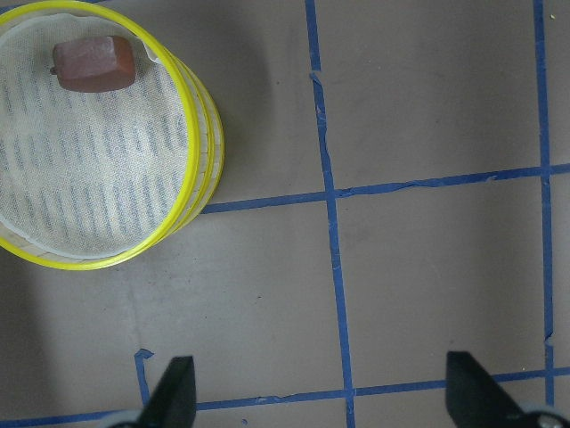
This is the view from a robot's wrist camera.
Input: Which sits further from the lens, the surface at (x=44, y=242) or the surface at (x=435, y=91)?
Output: The surface at (x=435, y=91).
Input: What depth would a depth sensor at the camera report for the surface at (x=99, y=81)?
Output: 34 centimetres.
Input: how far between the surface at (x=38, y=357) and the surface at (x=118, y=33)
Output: 39 centimetres.
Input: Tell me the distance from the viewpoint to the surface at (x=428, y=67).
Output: 44 centimetres.
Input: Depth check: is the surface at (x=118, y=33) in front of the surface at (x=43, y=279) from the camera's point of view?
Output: Yes.
